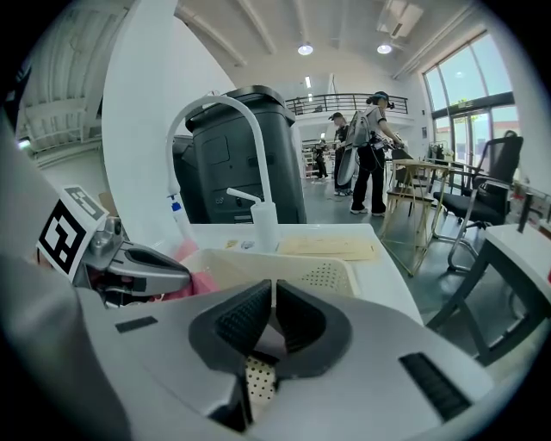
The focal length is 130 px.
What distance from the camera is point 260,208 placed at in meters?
0.27

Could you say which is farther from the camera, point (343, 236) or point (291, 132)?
point (291, 132)

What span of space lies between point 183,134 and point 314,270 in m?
1.19

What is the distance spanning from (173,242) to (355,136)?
1.72m

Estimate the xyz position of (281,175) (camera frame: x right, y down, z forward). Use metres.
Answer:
(0.020, -0.193, 0.567)

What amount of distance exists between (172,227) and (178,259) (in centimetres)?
22.8

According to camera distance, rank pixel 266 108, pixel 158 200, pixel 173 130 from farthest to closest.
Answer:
pixel 266 108 > pixel 158 200 > pixel 173 130

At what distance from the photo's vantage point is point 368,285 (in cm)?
16.4

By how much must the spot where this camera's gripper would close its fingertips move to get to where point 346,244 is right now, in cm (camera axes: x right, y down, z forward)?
(15.4, 0.3, 14.8)

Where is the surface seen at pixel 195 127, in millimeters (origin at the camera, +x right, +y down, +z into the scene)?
(-425, -470, 530)

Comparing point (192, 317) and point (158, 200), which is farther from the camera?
point (158, 200)

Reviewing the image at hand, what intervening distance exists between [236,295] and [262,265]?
0.709ft

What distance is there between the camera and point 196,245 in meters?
0.37

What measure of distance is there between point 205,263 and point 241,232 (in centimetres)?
14.1

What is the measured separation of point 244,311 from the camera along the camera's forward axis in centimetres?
6.6

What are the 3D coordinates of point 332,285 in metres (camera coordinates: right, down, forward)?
(0.111, 0.136, 0.233)

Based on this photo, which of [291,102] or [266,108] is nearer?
[266,108]

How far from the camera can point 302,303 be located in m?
0.07

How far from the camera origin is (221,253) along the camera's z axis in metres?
0.31

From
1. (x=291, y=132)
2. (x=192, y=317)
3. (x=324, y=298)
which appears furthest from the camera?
(x=291, y=132)

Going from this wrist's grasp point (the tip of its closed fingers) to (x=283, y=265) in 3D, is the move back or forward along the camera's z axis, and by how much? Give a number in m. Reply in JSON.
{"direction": "forward", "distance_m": 0.159}

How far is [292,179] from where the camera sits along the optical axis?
59.7 centimetres

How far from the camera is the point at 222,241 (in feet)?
1.24

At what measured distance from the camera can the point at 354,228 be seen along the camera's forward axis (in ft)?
0.99

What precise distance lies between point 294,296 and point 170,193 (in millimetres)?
312

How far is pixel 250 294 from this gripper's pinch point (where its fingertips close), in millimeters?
30

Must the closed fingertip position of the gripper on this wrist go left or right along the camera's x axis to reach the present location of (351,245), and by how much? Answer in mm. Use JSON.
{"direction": "right", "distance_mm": 162}
